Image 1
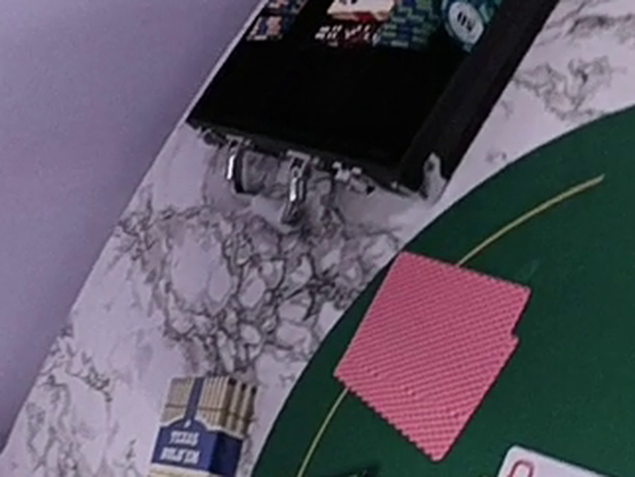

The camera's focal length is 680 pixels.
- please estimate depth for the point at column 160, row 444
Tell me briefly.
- I'd say 40.0 cm.
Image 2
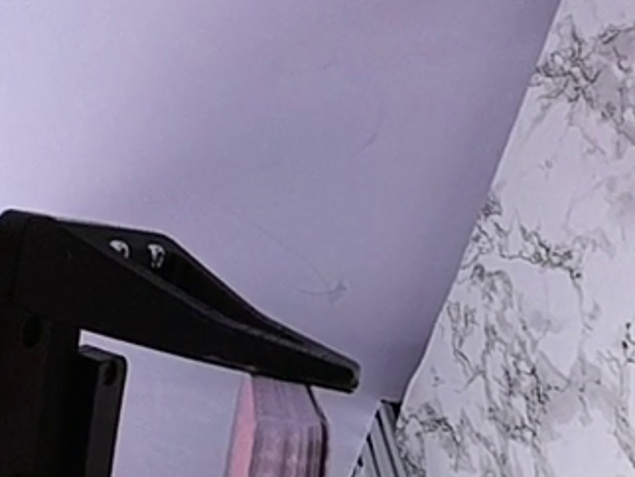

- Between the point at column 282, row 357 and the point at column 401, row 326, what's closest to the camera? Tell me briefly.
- The point at column 282, row 357 is closer to the camera.
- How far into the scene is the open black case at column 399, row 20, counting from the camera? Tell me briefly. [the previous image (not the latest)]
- The depth is 39.8 cm.
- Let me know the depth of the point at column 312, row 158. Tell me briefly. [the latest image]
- 57.9 cm or so.
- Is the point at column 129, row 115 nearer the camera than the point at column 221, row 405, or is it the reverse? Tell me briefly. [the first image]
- The point at column 221, row 405, by the look of it.
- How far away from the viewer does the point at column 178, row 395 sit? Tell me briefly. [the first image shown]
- Somewhere near 41.1 cm.
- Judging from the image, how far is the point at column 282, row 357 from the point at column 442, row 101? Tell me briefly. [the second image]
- It comes to 45.8 cm.
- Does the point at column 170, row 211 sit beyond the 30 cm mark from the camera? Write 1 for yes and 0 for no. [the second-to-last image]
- 1
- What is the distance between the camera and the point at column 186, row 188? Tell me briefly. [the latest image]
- The point at column 186, row 188 sits about 58.1 cm away.
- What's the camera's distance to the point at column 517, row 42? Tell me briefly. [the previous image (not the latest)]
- Roughly 36.3 cm.
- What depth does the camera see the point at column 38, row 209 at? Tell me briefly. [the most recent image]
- The depth is 57.8 cm.
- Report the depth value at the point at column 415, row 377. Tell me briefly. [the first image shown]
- I'd estimate 30.7 cm.
